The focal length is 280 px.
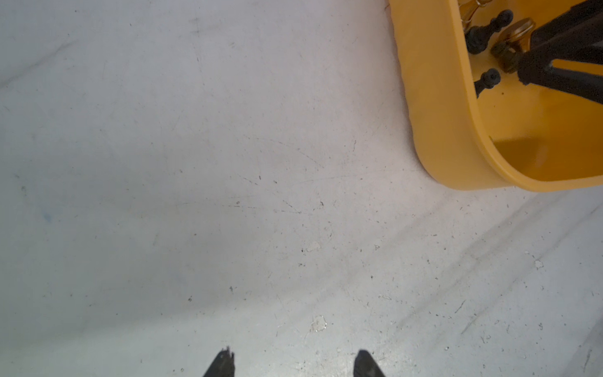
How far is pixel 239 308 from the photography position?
0.536 ft

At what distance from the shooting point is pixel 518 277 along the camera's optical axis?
0.778 ft

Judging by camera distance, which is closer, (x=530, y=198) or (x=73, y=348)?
(x=73, y=348)

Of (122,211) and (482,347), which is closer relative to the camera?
(122,211)

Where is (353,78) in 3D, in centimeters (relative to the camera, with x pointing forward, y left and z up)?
(21.3, -3.8, 7.5)

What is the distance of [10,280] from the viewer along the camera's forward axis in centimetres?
13.0

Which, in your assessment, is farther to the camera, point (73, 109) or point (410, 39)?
point (410, 39)

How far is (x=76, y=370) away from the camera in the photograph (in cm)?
13.3

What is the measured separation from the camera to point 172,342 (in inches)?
5.85

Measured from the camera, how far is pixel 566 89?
0.586ft

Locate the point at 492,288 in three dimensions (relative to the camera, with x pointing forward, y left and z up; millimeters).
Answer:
(227, -151, -75)

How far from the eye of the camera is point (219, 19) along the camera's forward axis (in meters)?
0.19

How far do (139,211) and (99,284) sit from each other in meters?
0.04

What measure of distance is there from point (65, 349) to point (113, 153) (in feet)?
0.33

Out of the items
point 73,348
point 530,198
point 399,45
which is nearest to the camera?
point 73,348

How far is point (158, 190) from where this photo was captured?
0.16 meters

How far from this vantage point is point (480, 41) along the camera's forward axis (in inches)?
9.49

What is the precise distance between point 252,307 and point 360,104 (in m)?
0.15

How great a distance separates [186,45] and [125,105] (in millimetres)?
52

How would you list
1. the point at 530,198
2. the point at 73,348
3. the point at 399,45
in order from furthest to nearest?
the point at 530,198 → the point at 399,45 → the point at 73,348

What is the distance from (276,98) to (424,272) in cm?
15.8

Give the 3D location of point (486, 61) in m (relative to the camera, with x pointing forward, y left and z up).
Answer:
(0.254, -0.157, 0.101)

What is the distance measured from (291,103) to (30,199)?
0.521ft
